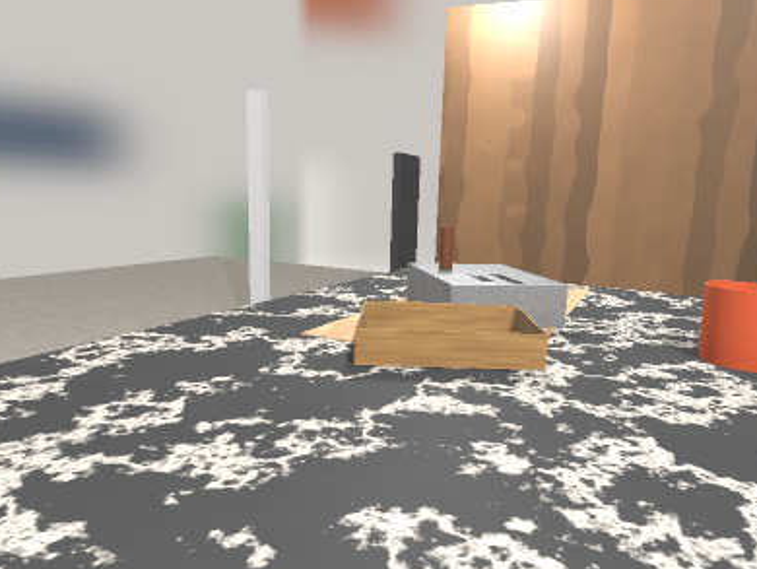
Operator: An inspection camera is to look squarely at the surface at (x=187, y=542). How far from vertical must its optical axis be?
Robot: ~0°
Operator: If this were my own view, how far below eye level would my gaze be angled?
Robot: ~9°
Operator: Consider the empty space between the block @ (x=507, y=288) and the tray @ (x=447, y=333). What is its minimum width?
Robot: ~0.9 cm
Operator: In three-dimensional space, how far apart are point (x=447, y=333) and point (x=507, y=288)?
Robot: ~16.2 cm
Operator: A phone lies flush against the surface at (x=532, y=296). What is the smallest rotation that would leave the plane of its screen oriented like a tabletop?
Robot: ~87°
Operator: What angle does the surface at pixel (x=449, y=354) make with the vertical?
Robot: ~0°
